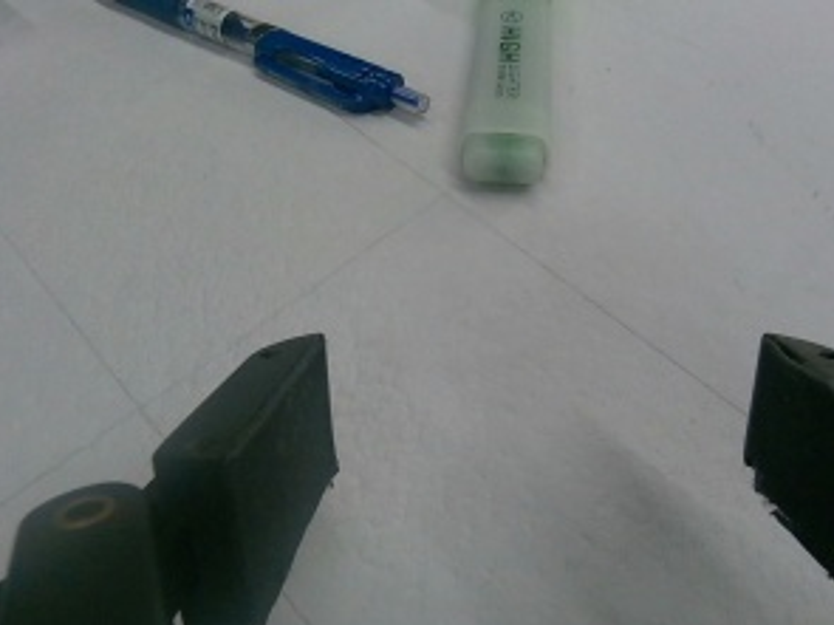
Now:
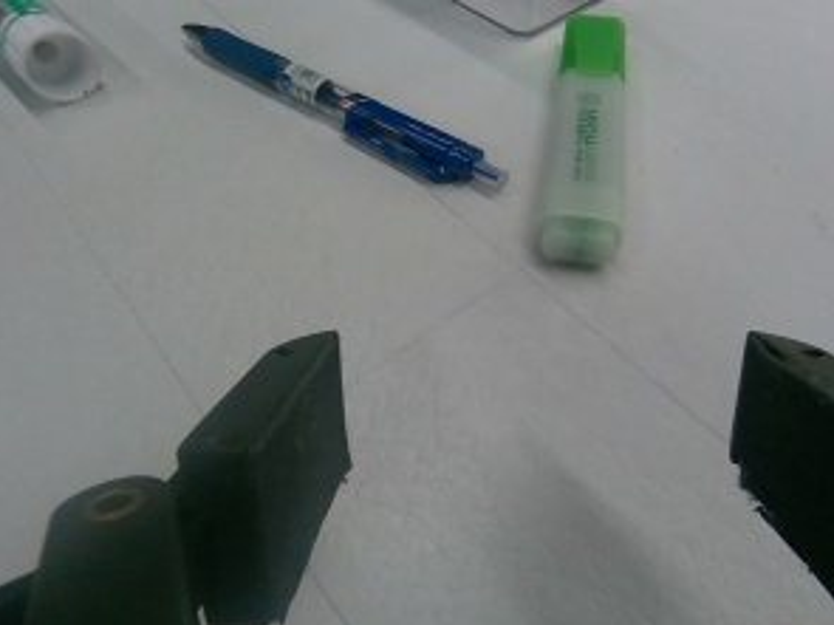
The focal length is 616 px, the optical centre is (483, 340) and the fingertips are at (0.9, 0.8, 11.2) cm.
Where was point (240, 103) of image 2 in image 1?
[140, 42]
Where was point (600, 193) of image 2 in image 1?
[524, 109]
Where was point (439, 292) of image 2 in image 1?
[359, 222]
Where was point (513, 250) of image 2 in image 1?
[436, 176]
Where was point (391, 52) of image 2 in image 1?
out of view
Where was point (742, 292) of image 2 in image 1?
[680, 206]
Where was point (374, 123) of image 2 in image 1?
[286, 54]
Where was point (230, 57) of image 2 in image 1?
out of view
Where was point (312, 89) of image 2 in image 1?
[217, 22]
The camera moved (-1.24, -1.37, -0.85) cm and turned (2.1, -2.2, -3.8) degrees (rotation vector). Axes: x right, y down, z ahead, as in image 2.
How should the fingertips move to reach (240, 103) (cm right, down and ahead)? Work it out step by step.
Match in image 1: (140, 42)
Lens distortion: small
Corrected for the turn = (140, 42) rotated by (-2.1, 2.2, 3.8) degrees = (195, 54)
Parallax in y = 54 - 103 = -49 px
Pixels from centre = 54 - 340 = -286 px
Depth = (focal length × move down - pixels from centre × move ahead) / parallax = (616 × (-1.37) - (-286) × (-0.85)) / (-49) = (-843.92 - 243.1) / (-49) = -1087.02 / (-49) = 22.2 cm
Right of the camera = (x - centre x) × depth / focal length = (240 - 483) × 22.2 / 616 = -8.8 cm
Down from the camera = (y - centre y) × depth / focal length = (103 - 340) × 22.2 / 616 = -8.5 cm
Offset = (right, down, depth) - fingertips = (-8.8, -8.5, 22.2) - (0.9, 0.8, 11.2) = (-9.7, -9.3, 11.0) cm
Between the fingers? no
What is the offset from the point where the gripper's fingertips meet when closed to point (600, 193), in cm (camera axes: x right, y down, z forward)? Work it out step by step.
Match in image 1: (524, 109)
Lens distortion: small
Corrected for the turn = (524, 109) rotated by (-2.1, 2.2, 3.8) degrees = (561, 138)
Parallax in y = 138 - 193 = -55 px
Pixels from centre = 138 - 340 = -202 px
Depth = (focal length × move down - pixels from centre × move ahead) / parallax = (616 × (-1.37) - (-202) × (-0.85)) / (-55) = (-843.92 - 171.7) / (-55) = -1015.62 / (-55) = 18.5 cm
Right of the camera = (x - centre x) × depth / focal length = (600 - 483) × 18.5 / 616 = 3.5 cm
Down from the camera = (y - centre y) × depth / focal length = (193 - 340) × 18.5 / 616 = -4.4 cm
Offset = (right, down, depth) - fingertips = (3.5, -4.4, 18.5) - (0.9, 0.8, 11.2) = (2.6, -5.2, 7.3) cm
Between the fingers? no
